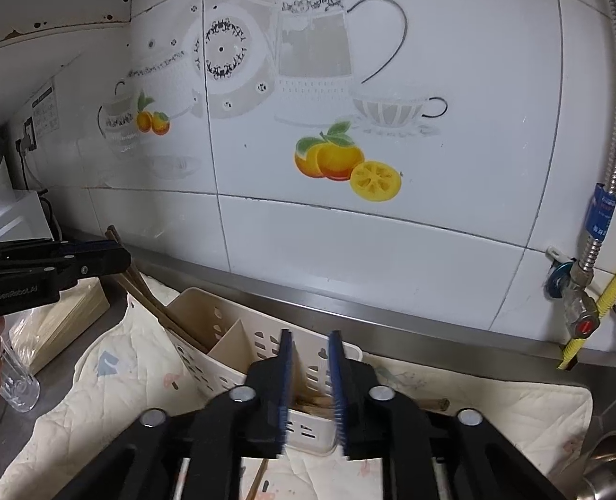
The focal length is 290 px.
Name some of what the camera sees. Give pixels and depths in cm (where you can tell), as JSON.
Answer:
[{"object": "stick", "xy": [430, 403], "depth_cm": 28.4}, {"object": "steel bowl", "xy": [615, 488]}]

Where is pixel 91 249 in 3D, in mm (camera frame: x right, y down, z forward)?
(-148, -2, 160)

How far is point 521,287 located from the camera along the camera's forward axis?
0.24 meters

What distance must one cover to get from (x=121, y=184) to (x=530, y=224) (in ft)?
1.73

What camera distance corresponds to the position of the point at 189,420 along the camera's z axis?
67 millimetres

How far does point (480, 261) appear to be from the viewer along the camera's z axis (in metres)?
0.24

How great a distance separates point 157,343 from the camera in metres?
0.39

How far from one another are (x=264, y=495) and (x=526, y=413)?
0.33 m

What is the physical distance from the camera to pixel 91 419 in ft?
0.88

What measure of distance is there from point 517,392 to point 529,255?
6.90 inches

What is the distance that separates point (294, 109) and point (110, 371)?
430mm

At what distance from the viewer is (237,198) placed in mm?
314

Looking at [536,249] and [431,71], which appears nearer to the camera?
[431,71]

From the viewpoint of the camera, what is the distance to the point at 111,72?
279mm

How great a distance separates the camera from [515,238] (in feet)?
0.72

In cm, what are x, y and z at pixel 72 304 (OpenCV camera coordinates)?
(-43.3, 9.3, 39.9)

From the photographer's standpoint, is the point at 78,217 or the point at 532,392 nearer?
the point at 532,392

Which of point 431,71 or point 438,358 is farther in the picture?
point 438,358
